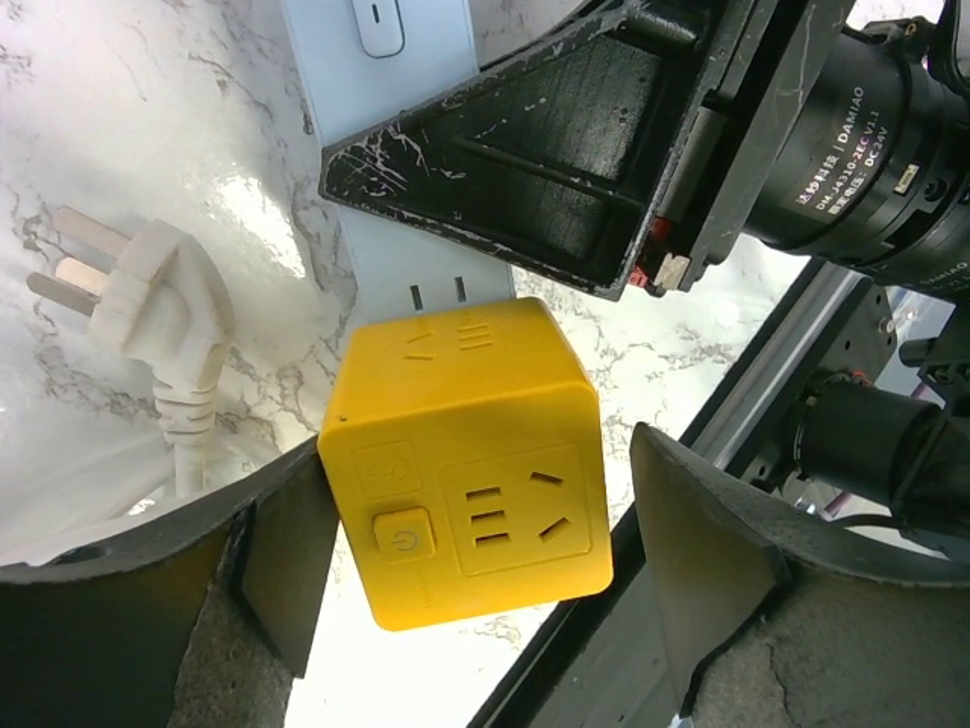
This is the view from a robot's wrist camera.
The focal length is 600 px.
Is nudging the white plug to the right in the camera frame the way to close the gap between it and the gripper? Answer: yes
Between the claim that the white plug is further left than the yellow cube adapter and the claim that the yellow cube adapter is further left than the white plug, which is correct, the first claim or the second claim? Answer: the first claim
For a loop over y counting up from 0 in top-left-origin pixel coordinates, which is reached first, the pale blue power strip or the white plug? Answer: the pale blue power strip
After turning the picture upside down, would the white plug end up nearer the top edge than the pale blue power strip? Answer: yes
